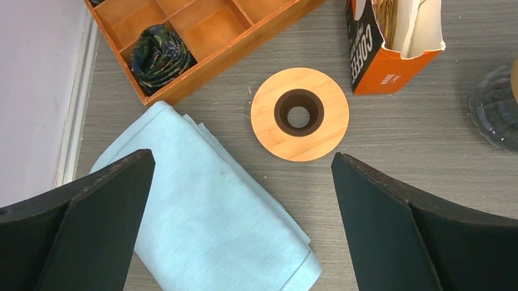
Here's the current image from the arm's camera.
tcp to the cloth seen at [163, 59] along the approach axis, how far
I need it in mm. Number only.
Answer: 221
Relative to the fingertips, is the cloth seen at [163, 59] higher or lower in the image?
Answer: higher
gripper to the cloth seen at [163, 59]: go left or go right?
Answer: left
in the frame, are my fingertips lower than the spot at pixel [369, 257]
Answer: no
